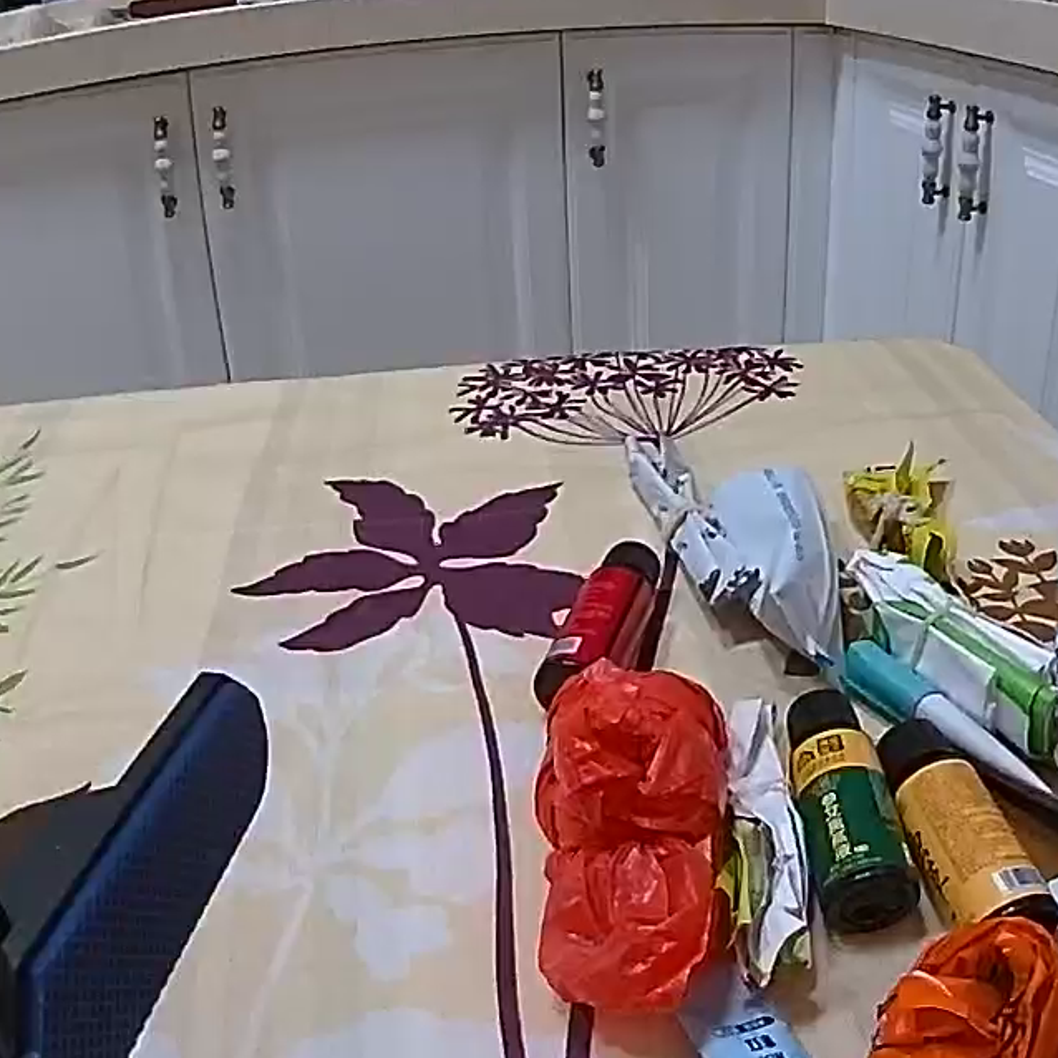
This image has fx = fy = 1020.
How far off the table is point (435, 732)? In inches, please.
Approx. 0.0in
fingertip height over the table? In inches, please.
Approx. 4.7in
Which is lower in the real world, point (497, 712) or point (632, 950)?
Point (497, 712)
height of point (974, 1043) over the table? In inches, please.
Approx. 1.0in
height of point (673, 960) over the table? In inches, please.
Approx. 1.0in
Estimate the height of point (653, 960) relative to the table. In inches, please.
Approx. 1.1in
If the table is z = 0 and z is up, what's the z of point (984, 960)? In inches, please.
Approx. 1.1in
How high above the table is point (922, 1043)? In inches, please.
Approx. 1.0in
